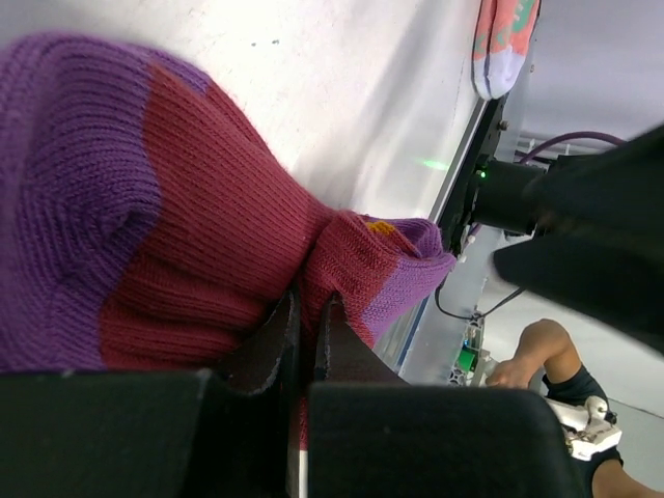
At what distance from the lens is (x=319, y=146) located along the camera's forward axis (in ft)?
0.533

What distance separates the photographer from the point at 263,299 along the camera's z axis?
0.132 meters

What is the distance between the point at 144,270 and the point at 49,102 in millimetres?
38

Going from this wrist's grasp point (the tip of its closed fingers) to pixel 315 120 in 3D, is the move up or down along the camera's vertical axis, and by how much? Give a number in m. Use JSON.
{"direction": "up", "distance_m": 0.067}

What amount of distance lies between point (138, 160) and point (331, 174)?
0.343 feet

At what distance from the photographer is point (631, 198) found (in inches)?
4.87

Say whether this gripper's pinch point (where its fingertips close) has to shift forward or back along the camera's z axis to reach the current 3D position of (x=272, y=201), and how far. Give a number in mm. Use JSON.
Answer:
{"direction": "back", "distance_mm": 31}

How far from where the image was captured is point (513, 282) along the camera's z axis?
17.3cm

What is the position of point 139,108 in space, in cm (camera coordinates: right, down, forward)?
(-3.7, -2.7, 7.9)

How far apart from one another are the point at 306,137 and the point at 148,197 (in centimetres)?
8.1

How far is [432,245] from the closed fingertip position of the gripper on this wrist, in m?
0.050

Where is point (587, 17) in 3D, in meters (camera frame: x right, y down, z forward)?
(0.312, -0.288, 0.509)

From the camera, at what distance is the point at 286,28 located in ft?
0.416

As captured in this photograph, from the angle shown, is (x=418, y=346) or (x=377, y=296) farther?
(x=418, y=346)

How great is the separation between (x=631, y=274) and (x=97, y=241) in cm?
18.7

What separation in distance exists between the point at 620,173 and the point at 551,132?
63.7 cm

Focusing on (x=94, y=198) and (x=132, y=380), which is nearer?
(x=132, y=380)

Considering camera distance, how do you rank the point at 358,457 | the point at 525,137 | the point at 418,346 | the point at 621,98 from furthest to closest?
the point at 525,137 > the point at 621,98 > the point at 418,346 > the point at 358,457

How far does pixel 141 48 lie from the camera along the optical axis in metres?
0.088

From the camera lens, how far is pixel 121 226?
0.269 feet

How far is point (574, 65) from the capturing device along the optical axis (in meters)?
0.569

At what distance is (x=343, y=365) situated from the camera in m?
0.084

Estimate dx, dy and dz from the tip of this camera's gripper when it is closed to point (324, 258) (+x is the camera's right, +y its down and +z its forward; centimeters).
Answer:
(0.3, -1.5, -0.5)

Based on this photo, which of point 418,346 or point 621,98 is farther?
point 621,98

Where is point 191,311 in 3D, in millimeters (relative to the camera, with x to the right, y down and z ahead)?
(-36, 15, 105)

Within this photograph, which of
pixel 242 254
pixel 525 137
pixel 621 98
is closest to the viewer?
pixel 242 254

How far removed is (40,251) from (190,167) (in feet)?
0.111
